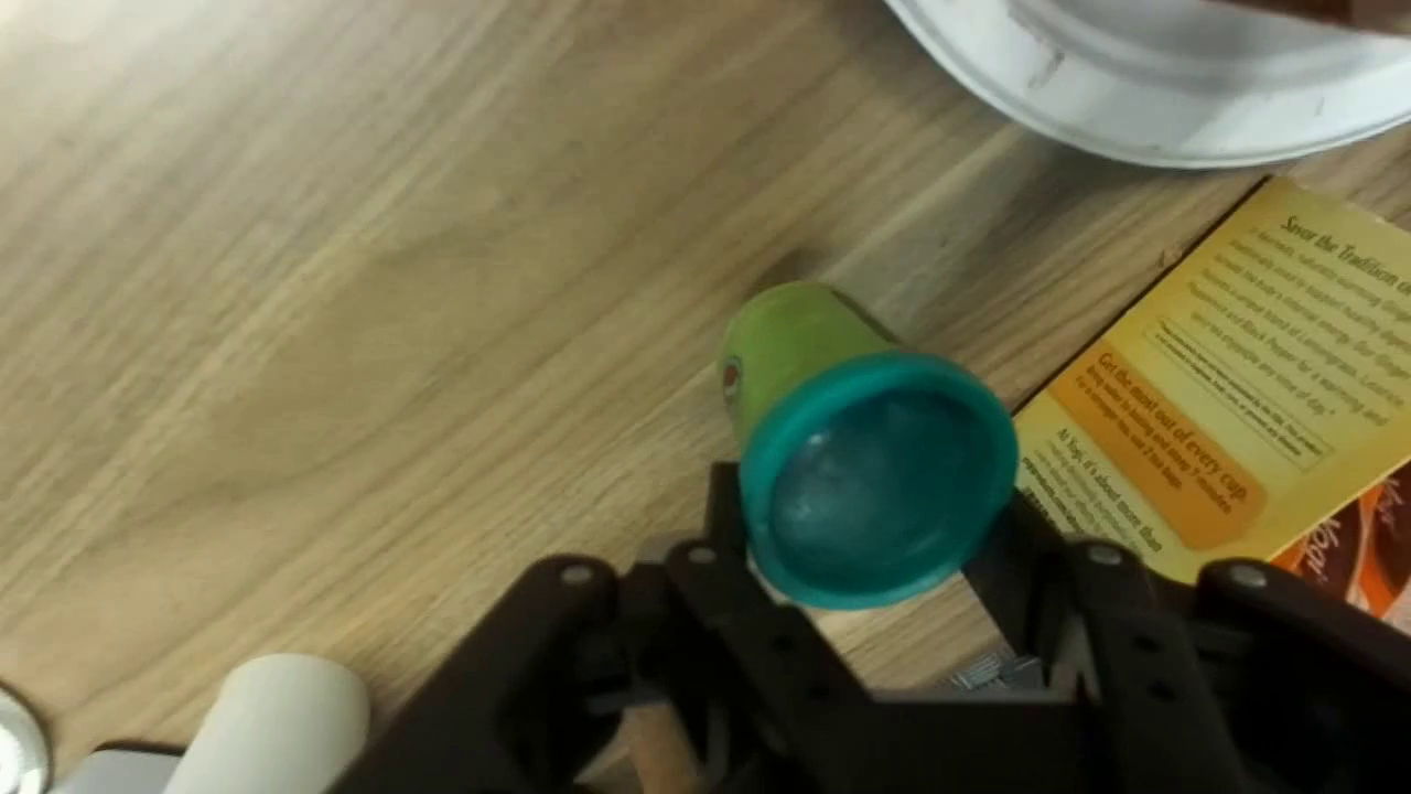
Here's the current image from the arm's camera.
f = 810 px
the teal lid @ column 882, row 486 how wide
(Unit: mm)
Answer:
About 49 millimeters across.
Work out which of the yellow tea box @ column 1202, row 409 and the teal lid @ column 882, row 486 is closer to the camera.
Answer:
It's the teal lid.
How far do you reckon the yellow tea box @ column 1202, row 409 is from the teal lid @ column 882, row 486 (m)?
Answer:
Just about 0.093 meters.
